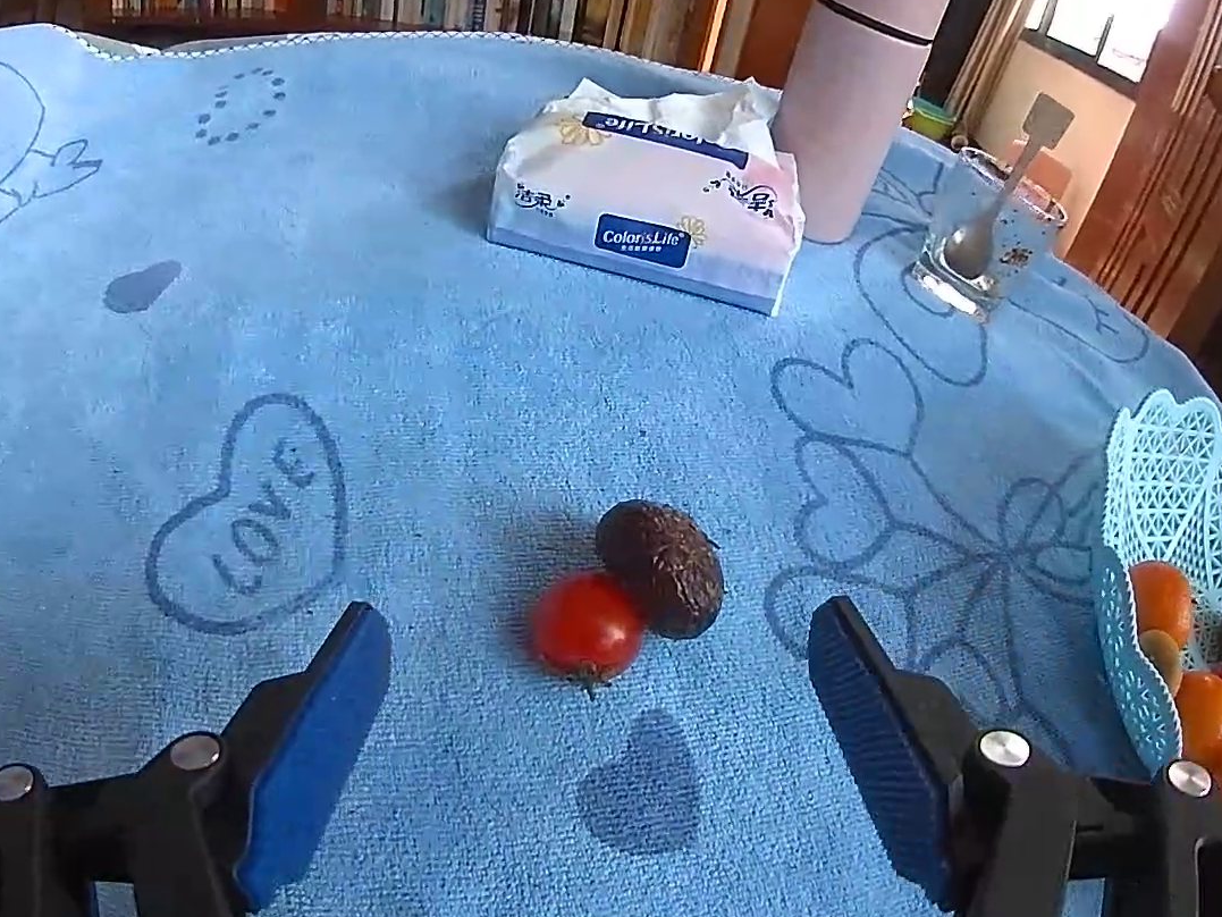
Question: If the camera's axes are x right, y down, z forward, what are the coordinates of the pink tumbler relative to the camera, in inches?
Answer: (5.0, -7.3, 10.3)

